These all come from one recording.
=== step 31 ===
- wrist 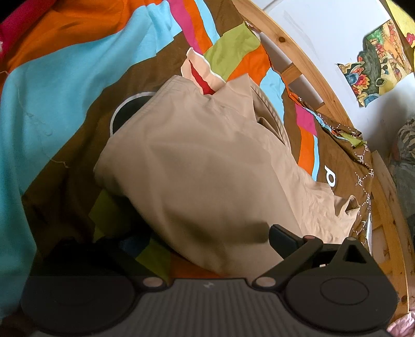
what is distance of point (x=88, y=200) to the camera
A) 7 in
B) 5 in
B

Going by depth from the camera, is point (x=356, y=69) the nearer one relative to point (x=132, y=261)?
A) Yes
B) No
B

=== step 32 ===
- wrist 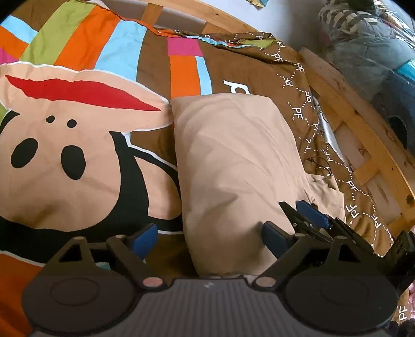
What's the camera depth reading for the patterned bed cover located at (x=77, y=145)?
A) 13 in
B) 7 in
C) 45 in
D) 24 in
B

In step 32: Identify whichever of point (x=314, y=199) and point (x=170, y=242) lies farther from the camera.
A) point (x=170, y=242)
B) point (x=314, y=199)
B

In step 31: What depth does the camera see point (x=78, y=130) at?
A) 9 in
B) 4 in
B

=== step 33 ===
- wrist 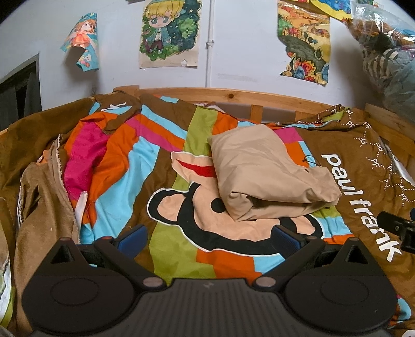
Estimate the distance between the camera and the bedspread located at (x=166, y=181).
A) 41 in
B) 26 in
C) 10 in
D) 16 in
D

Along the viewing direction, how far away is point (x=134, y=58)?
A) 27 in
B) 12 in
A

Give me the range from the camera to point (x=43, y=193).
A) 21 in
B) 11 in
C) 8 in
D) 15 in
C

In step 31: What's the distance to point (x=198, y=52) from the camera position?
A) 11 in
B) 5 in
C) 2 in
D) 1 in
A

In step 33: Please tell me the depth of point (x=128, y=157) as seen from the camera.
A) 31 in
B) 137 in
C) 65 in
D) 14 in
D

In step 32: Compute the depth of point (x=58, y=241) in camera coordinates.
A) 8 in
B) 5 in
B

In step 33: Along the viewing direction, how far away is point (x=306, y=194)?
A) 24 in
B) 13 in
B

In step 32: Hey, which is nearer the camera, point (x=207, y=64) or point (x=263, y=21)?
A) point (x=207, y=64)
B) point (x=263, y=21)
A

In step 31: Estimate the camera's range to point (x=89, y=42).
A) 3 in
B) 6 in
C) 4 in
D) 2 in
C

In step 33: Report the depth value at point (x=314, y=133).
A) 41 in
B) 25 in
B

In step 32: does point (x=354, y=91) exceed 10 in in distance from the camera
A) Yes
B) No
A

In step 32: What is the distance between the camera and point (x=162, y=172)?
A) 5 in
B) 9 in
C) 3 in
B

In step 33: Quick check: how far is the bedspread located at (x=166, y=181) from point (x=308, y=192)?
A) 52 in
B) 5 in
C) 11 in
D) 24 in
C

